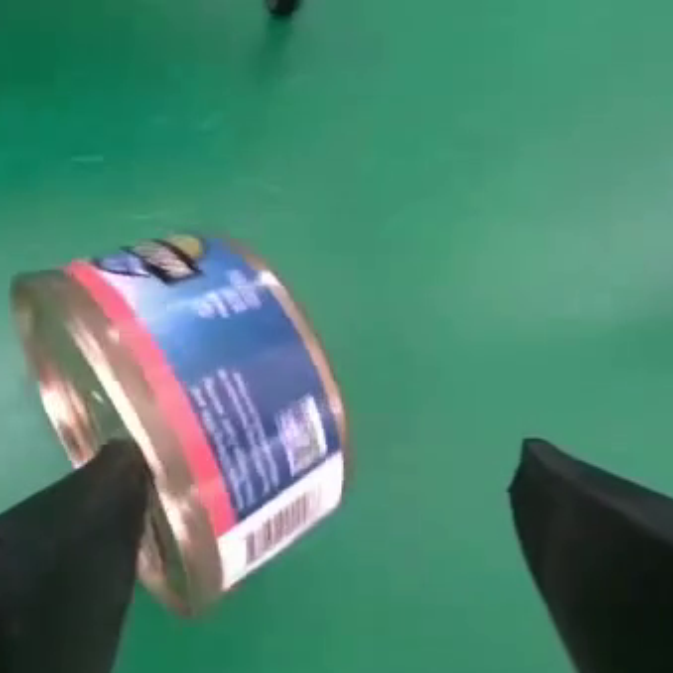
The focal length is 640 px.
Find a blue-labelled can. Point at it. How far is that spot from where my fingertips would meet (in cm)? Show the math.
Where the fingertips would meet: at (327, 476), depth ≈ 11.0 cm
Blue-labelled can: at (193, 405), depth ≈ 11.5 cm
Ahead = object depth - fingertip depth = 11.5 - 11.0 = 0.5 cm
Right of the fingertips ≈ -2.3 cm
Down from the fingertips ≈ -1.2 cm
Distance = √(ahead² + right² + down²) = √(0.5² + (-2.3)² + (-1.2)²) = 2.6 cm
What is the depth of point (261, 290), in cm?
13.2
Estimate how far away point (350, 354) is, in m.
0.223
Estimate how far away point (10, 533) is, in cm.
7.2
